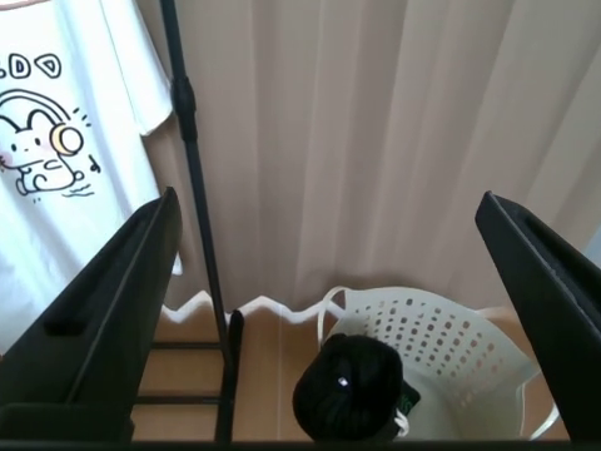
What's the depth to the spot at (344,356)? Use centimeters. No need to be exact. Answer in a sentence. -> Relative to the camera, the spot at (344,356) sits at a depth of 78 centimeters.
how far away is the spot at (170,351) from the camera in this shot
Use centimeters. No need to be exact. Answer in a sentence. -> From the viewpoint of this photo, the spot at (170,351) is 115 centimeters away.
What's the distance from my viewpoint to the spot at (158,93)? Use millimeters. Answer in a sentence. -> From where the picture was taken, the spot at (158,93) is about 716 millimeters away.
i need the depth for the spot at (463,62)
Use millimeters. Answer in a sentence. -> In this image, the depth of the spot at (463,62) is roughly 742 millimeters.
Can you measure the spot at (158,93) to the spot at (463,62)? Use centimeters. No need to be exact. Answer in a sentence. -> The 3D distance between the spot at (158,93) and the spot at (463,62) comes to 56 centimeters.
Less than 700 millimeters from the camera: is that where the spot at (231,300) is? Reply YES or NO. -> NO.
